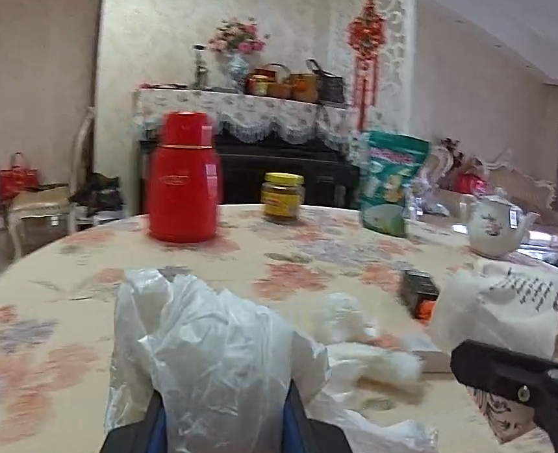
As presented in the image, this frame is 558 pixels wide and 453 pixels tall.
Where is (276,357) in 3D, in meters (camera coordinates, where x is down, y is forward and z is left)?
(0.037, 0.109, 0.000)

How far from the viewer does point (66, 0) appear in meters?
3.110

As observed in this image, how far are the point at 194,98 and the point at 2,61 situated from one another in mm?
2316

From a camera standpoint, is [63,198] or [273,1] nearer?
[63,198]

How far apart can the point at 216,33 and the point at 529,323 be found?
9.463ft

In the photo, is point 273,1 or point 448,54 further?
point 448,54

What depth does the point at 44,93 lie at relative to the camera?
3268 mm

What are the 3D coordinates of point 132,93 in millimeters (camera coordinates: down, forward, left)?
(-948, 2534, 964)

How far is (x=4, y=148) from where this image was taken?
3199 millimetres

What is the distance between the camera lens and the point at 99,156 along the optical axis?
2517 mm

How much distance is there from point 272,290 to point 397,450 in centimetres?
41.5

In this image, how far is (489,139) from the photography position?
4197 mm

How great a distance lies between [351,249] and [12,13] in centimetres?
406.4

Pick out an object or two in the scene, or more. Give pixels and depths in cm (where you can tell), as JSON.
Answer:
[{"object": "crumpled clear plastic bag", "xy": [222, 363]}, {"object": "floral tablecloth", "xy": [47, 335], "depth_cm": 34.6}]

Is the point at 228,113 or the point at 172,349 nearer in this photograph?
the point at 172,349

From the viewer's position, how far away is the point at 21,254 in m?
2.491

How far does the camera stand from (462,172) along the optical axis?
12.580 ft

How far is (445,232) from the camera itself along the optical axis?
1088 mm
